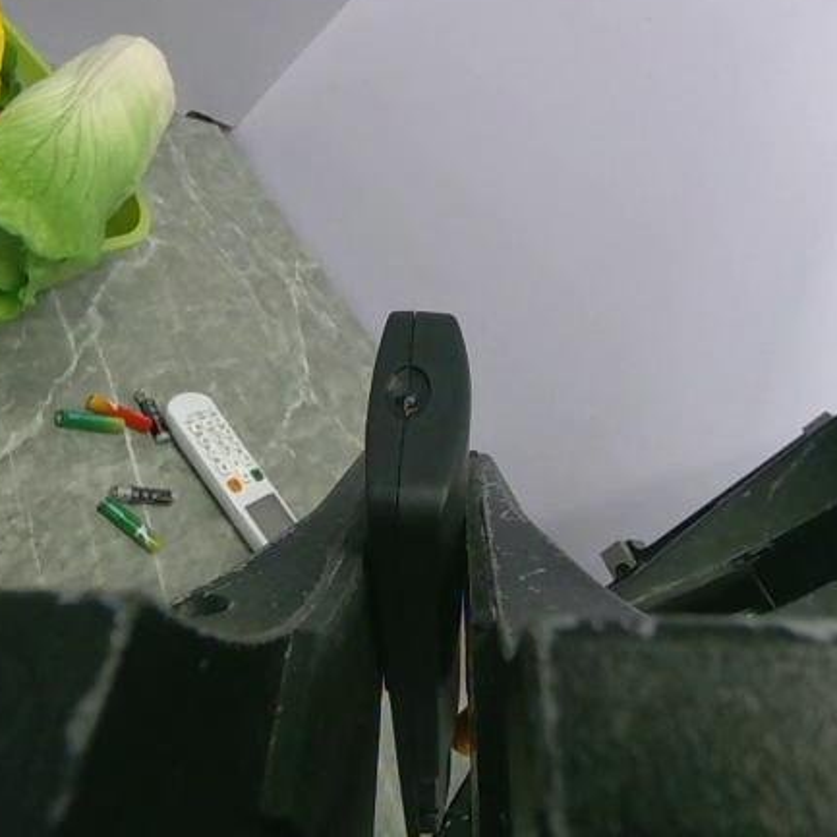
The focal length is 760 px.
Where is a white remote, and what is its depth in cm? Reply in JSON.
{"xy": [230, 474], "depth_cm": 52.6}
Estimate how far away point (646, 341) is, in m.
0.817
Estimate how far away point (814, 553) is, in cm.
19.8
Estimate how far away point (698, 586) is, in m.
0.190
